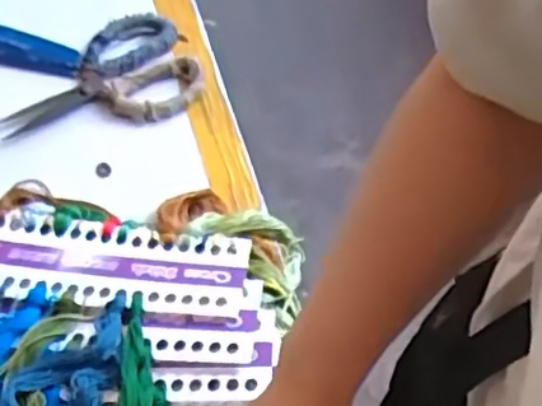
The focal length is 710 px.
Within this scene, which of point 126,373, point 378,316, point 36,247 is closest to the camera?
point 378,316

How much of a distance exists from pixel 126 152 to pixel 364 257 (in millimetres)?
364

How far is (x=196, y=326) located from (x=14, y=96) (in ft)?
1.086

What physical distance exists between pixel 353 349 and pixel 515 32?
0.557 ft

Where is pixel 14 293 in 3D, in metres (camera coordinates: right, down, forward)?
(-0.207, 0.073, 0.556)

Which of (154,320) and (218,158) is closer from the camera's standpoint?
(154,320)

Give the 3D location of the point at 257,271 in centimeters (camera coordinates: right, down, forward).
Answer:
(-1.1, 5.8, 59.8)

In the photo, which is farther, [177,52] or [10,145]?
[177,52]

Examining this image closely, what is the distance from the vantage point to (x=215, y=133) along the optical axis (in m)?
0.692

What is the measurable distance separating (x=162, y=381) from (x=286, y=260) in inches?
6.41

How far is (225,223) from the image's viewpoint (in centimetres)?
61.2

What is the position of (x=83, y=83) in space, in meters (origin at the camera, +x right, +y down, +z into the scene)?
(-0.180, -0.114, 0.679)

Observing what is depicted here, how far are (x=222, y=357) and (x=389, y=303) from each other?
17.7cm

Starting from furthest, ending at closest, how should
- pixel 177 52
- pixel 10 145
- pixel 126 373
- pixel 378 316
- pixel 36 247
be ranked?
pixel 177 52, pixel 10 145, pixel 36 247, pixel 126 373, pixel 378 316

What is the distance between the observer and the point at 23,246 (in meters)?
0.583

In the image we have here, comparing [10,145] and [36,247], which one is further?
[10,145]

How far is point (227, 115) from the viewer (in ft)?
2.313

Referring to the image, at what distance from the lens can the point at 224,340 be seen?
525mm

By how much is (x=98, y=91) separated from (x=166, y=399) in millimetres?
317

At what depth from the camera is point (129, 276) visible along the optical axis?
0.569 meters

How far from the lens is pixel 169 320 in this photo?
1.769ft

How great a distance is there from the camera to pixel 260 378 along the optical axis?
19.92 inches

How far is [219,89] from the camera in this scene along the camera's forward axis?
71.8cm
